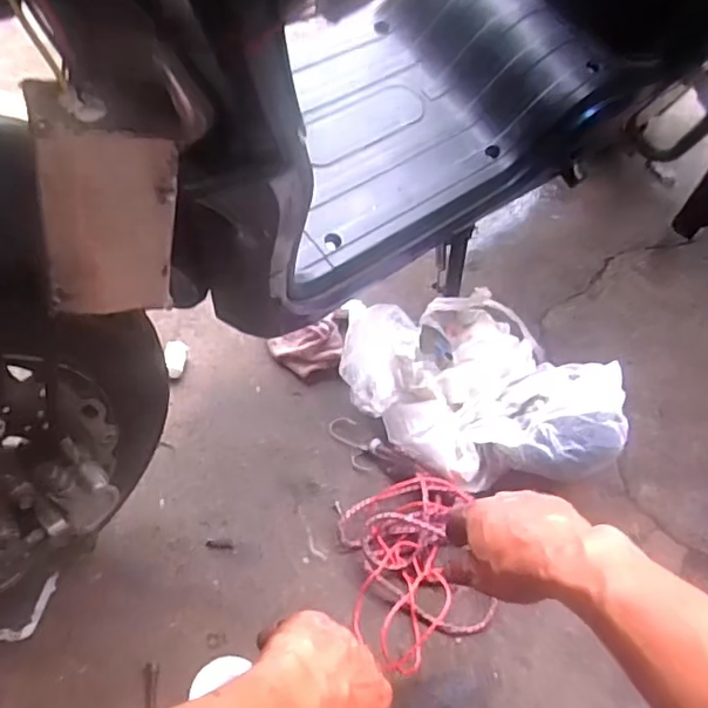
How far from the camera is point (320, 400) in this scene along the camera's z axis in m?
0.813

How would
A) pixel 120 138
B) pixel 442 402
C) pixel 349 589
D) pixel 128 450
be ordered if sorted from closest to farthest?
1. pixel 120 138
2. pixel 128 450
3. pixel 349 589
4. pixel 442 402

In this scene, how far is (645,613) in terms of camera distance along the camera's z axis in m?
0.336

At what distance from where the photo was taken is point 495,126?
684 millimetres

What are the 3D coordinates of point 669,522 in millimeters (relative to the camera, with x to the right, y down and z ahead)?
(339, 181, 733)

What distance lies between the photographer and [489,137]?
0.682m

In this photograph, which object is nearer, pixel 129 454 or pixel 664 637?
pixel 664 637

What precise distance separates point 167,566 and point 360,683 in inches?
12.54

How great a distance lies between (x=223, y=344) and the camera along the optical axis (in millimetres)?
861

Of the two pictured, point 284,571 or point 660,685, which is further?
point 284,571

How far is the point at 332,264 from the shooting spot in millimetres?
579

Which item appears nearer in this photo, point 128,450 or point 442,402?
point 128,450

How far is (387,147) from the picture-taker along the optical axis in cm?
65.4

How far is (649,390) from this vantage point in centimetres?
85.2

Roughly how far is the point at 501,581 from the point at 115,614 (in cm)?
37.4

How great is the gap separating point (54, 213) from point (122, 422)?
1.026 feet

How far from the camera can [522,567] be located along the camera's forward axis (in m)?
0.419

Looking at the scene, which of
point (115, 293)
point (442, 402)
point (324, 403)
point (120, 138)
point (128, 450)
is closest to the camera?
point (120, 138)

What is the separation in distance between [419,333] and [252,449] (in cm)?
22.5

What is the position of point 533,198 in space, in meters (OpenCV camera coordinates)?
(0.284, -0.246, 1.078)

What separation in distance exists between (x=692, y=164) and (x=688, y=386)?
1.544ft

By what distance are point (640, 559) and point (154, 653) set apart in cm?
42.8

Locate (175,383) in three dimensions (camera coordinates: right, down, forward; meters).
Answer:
(-0.213, 0.036, 0.813)
